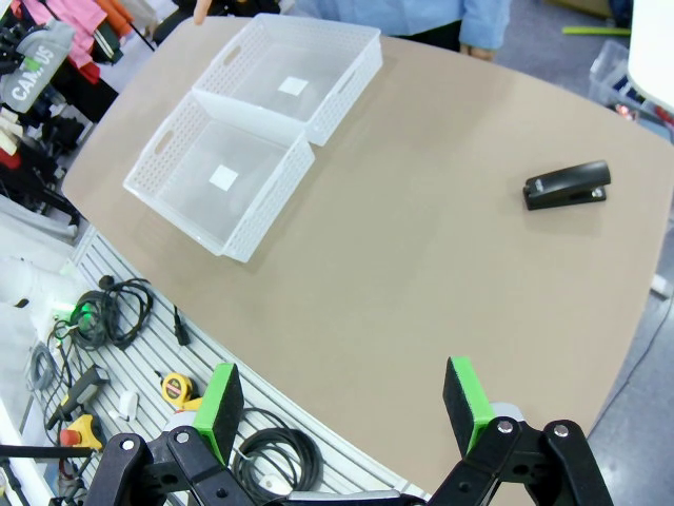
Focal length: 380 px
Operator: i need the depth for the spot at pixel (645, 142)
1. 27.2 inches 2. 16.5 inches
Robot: 2.
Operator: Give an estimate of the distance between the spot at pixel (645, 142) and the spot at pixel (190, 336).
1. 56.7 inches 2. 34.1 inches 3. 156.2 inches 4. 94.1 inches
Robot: 2.
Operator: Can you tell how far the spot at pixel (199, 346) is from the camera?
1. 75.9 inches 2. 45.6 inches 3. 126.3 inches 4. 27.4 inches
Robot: 4.
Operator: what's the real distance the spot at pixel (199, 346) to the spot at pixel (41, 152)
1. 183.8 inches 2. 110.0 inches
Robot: 2.
